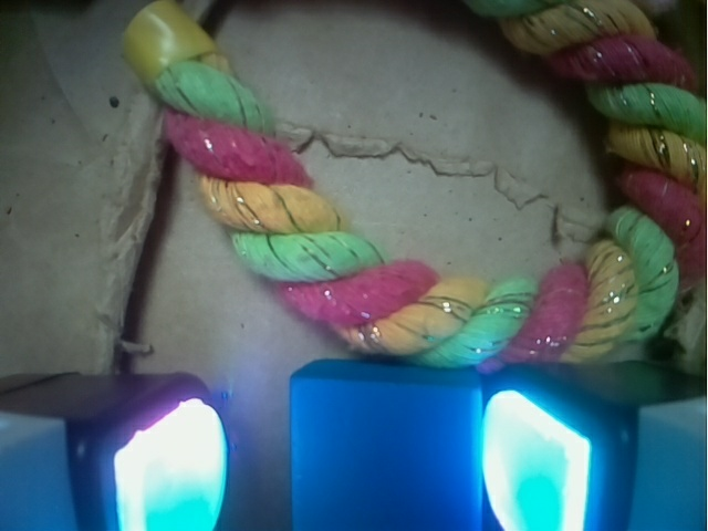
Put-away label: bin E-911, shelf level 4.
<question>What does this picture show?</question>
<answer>A blue block sits between two glowing gripper fingers, with a multicoloured twisted rope lying on a worn cardboard surface behind it.</answer>
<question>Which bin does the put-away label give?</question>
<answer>The label gives bin E-911.</answer>
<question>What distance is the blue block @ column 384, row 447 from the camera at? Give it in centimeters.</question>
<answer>Approximately 5.4 cm.</answer>
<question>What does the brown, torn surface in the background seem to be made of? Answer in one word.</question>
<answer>Cardboard</answer>
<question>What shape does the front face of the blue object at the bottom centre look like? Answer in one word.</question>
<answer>Rectangular</answer>
